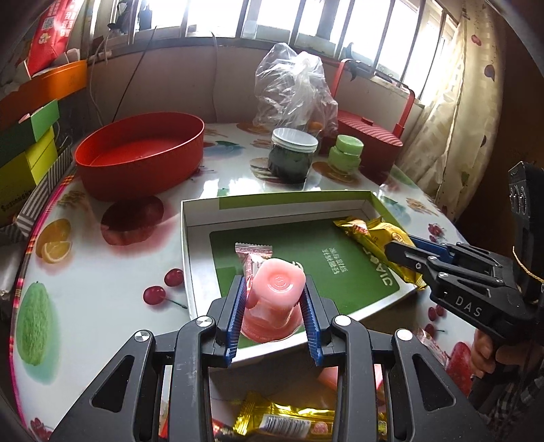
pixel column 156, row 159 or pixel column 335, row 133 farther away: pixel column 335, row 133
pixel column 198, row 203 or pixel column 115, row 113 farther away: pixel column 115, row 113
pixel column 224, row 243 depth estimate: 21cm
lens-to-pixel column 165, row 202 distance: 23cm
est. distance pixel column 207, row 225 to pixel column 156, row 159: 10cm
